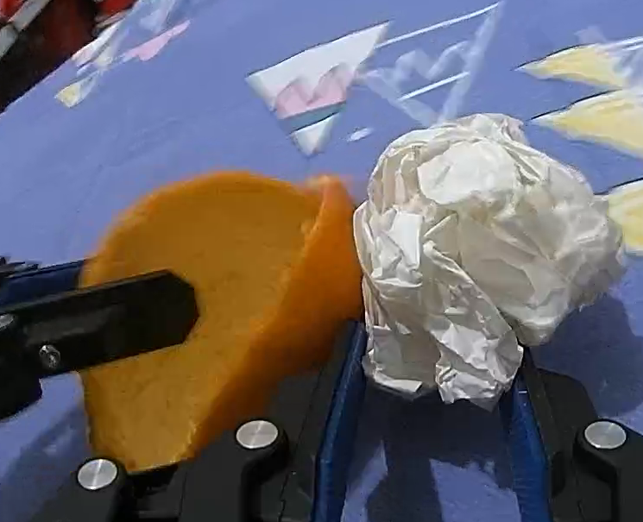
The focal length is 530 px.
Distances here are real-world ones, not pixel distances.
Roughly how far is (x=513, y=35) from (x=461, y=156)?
15.4cm

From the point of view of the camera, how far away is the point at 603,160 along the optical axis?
0.499 ft

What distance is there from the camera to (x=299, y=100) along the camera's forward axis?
258 millimetres

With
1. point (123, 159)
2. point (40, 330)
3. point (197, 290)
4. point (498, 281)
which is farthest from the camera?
point (123, 159)

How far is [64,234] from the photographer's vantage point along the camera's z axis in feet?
0.936

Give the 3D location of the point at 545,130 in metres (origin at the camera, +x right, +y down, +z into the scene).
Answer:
(0.077, -0.045, 0.171)

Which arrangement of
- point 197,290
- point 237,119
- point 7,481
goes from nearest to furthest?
point 197,290 < point 7,481 < point 237,119

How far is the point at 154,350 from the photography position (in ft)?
0.412

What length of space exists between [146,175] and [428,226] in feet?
0.742

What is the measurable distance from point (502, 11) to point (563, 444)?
226mm

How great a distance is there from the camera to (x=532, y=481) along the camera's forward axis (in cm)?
7.2

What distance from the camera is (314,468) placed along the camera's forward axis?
0.077 m

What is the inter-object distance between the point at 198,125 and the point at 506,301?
9.50 inches

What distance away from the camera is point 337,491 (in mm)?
79

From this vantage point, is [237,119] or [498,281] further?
[237,119]

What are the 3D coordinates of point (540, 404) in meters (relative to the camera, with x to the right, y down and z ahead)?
(0.036, 0.025, 0.082)

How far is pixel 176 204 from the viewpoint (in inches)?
5.39

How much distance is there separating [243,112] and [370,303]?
0.198 meters

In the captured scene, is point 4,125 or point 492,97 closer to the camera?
point 492,97

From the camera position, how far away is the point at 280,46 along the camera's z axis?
0.311 metres

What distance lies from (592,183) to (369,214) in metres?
0.084

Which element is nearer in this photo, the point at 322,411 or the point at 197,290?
the point at 322,411

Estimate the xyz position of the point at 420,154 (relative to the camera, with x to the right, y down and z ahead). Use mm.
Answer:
(20, -22, 106)
